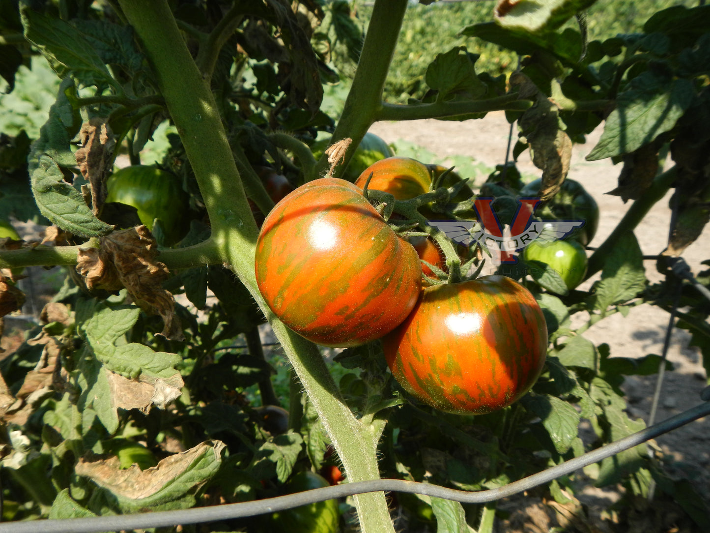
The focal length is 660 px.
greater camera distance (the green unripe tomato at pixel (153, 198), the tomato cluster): green unripe tomato
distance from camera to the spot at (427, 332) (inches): 11.5
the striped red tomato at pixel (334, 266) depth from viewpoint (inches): 10.4
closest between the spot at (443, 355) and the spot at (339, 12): spot at (443, 355)
